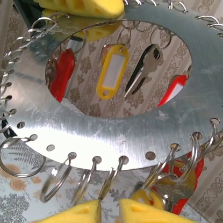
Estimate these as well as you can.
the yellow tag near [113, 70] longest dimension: 5 cm
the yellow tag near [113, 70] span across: 2 cm
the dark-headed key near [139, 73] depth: 17 cm
